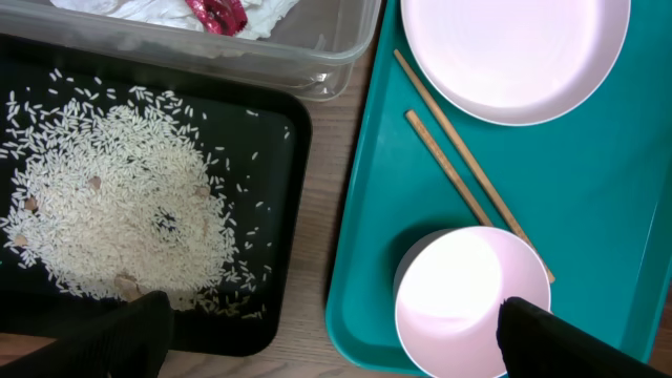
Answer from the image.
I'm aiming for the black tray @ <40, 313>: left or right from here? Left
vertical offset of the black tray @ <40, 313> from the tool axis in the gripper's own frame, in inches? 4.7 inches down
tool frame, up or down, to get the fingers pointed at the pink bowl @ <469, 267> Down
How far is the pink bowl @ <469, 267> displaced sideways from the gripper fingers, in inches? 4.5 inches to the right
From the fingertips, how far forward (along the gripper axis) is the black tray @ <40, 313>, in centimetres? 11.2 centimetres
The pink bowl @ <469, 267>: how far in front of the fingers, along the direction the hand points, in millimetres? 160 millimetres
